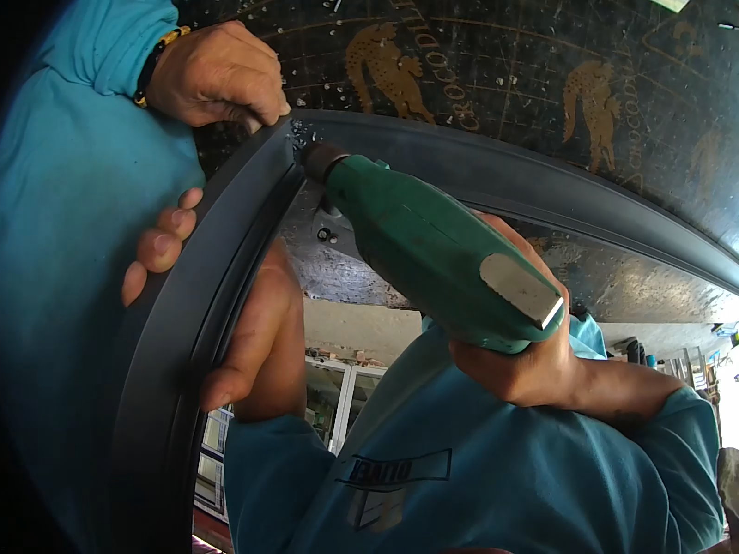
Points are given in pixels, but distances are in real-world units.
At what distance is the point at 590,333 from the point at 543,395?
1.034 feet

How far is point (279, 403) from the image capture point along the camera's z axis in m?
0.24

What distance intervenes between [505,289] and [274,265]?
0.14 metres

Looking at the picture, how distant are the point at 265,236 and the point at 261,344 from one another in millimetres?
73

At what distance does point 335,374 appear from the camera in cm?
360.7

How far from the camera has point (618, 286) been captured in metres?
0.29

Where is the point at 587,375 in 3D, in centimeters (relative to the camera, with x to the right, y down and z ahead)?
(15.9, 7.6, 15.7)

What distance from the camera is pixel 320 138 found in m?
0.21

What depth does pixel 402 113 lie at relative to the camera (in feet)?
0.64

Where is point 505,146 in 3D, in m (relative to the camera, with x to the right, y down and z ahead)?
(0.102, -0.103, 0.186)

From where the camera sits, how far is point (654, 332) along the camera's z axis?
5.410 feet

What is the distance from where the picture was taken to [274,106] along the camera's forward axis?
16.1cm

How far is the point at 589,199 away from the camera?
0.626 ft

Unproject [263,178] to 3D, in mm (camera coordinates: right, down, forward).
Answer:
(-81, -71, 192)

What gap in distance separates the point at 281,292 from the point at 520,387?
0.504ft

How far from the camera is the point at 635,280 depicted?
27.2 centimetres
